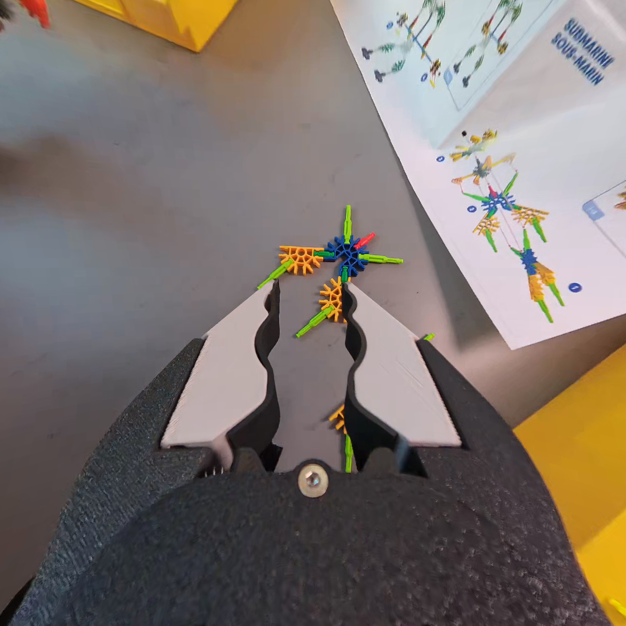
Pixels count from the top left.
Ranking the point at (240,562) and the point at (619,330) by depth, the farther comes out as the point at (619,330).
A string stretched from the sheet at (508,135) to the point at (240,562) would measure 29.1 centimeters.
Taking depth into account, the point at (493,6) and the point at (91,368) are 40.5 centimeters apart.
